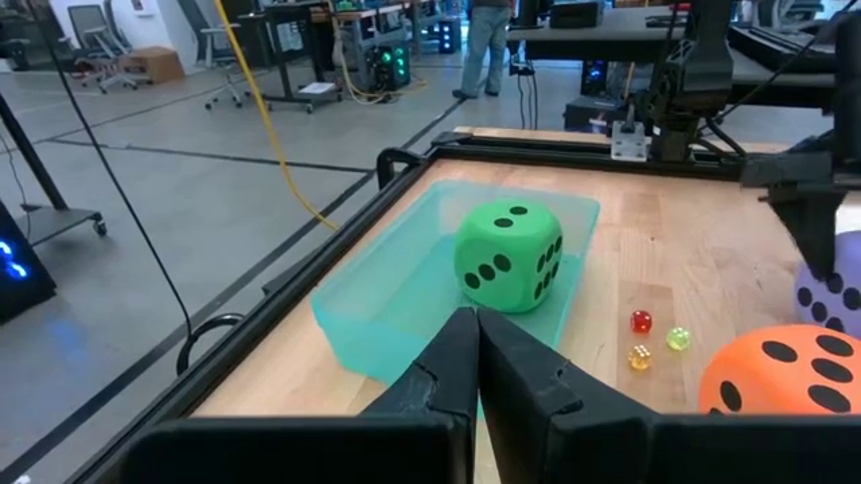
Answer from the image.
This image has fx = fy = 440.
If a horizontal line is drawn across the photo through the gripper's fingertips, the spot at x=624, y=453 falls below it.
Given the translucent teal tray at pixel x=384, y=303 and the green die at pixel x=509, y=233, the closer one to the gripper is the green die.
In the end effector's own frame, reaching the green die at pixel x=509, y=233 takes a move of 0.05 m to the right, 0.06 m down and 0.26 m forward.
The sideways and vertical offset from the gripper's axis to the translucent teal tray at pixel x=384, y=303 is 0.06 m to the left and 0.14 m down.
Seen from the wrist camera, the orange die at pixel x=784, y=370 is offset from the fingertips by 0.18 m to the right.
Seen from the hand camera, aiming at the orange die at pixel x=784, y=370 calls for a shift down.
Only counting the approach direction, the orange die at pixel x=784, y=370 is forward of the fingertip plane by 0.10 m.
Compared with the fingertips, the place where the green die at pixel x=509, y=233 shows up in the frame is higher.
